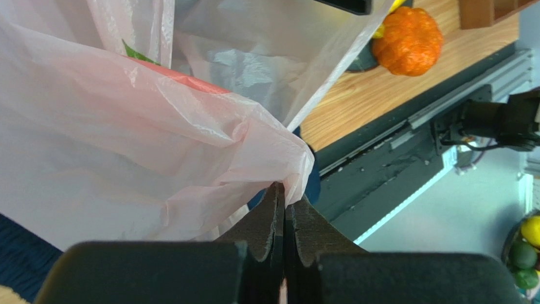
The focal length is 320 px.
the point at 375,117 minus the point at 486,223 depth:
-26 centimeters
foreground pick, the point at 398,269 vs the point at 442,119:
the point at 398,269
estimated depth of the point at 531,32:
66 centimeters
